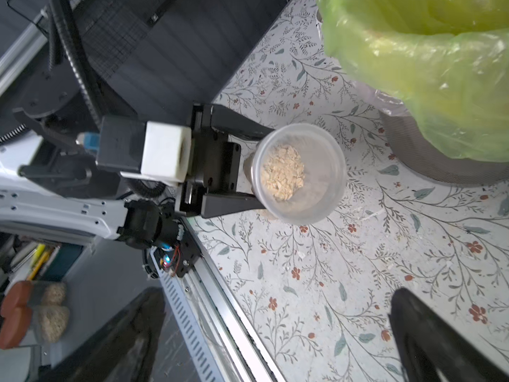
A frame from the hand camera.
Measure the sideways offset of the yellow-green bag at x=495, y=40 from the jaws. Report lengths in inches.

4.7 inches to the right

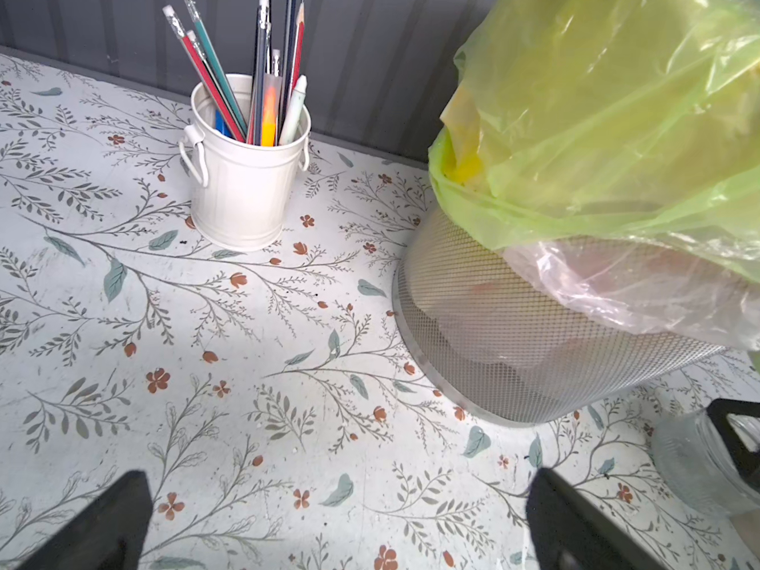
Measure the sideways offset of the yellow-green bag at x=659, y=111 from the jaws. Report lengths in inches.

4.8 inches to the right

